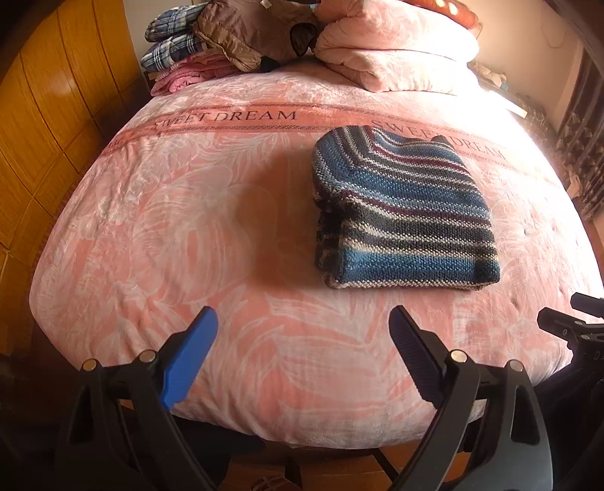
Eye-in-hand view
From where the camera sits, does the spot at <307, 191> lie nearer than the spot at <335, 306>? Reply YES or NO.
NO.
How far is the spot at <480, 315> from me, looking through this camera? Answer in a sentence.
The estimated depth of the spot at <480, 315> from the camera is 24.8 cm.
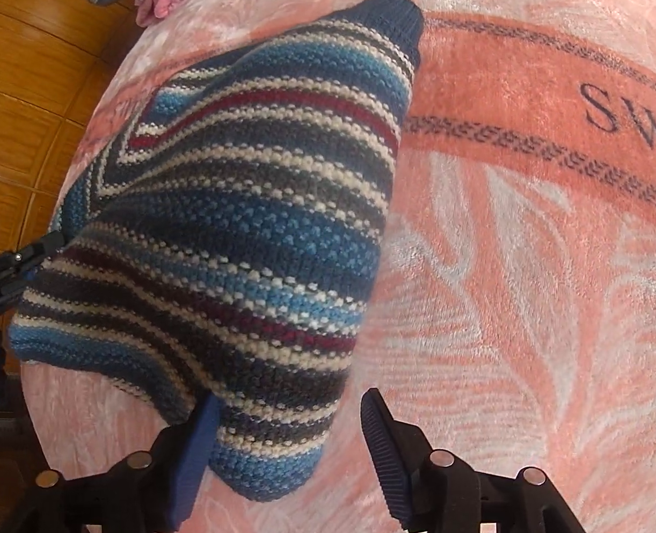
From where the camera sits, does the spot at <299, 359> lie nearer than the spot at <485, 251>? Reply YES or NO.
YES.
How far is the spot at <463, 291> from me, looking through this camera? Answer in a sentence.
The estimated depth of the spot at <463, 291> from the camera is 15.2 cm.
